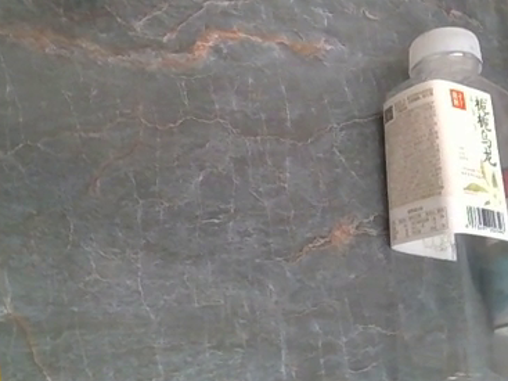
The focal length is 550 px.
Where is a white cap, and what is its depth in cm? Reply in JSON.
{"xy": [443, 40], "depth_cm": 30.5}
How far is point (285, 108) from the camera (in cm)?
27.2
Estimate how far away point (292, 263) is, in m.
0.249
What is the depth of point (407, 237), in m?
0.270
